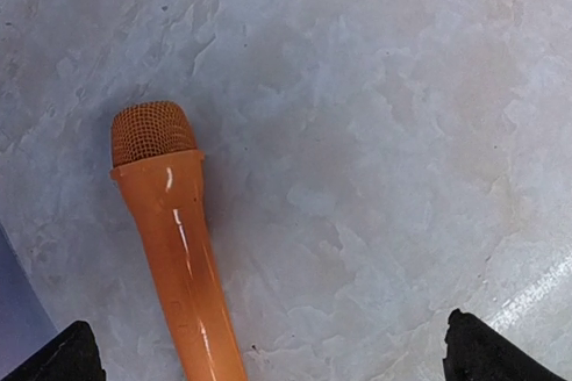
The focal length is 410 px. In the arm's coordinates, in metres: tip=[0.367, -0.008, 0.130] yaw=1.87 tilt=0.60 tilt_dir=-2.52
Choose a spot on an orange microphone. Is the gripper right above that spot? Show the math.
Orange microphone: at (156, 158)
Going straight down, the gripper lands at: (320, 260)
Offset right in the picture ≈ -0.069 m
Offset up in the picture ≈ 0.054 m
Picture right, in the arm's axes = (cos(yaw), sin(yaw)) = (cos(1.87), sin(1.87)) = (-0.295, 0.956)
Picture up, in the arm's axes = (-sin(yaw), cos(yaw)) = (-0.956, -0.295)
Move = offset right × picture right + offset up × picture up = -0.069 × (-0.295, 0.956) + 0.054 × (-0.956, -0.295) = (-0.031, -0.082) m
Target = tip + move = (0.367, -0.008) + (-0.031, -0.082) = (0.336, -0.090) m
Distance to move = √((-0.031)² + (-0.082)²) = 0.088 m
Lined up (within 0.02 m)? 0.088 ≥ 0.02, so no
